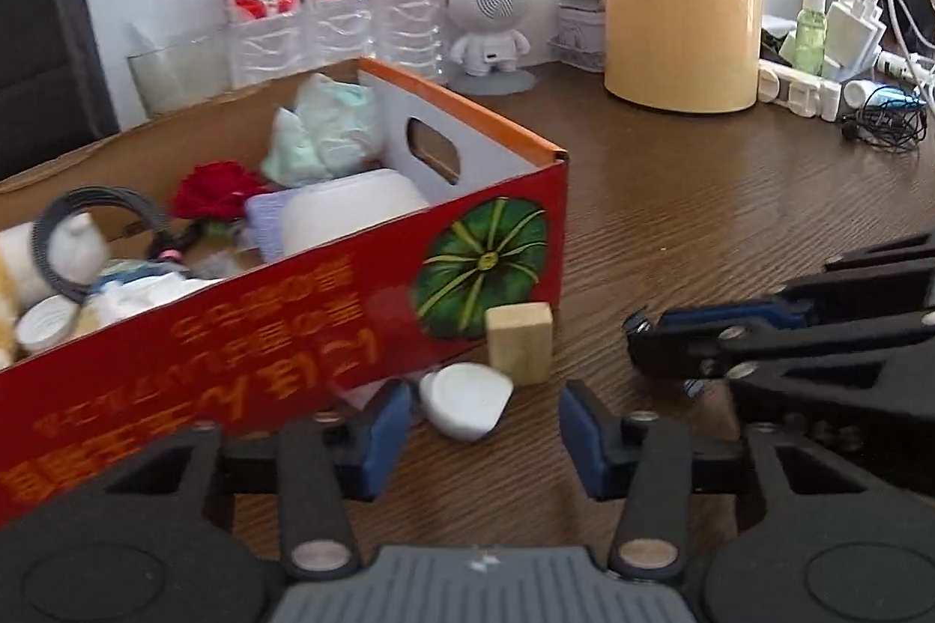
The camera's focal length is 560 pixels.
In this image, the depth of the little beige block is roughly 18.8 centimeters.
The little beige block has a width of 2.3 centimeters.
